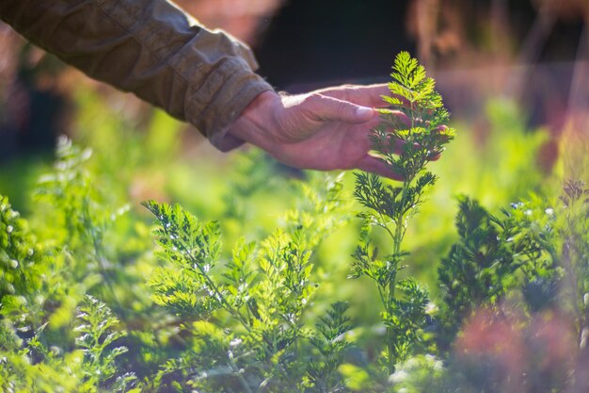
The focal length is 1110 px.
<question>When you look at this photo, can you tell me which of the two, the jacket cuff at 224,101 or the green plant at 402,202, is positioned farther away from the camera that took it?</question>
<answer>The jacket cuff, I'd say.</answer>
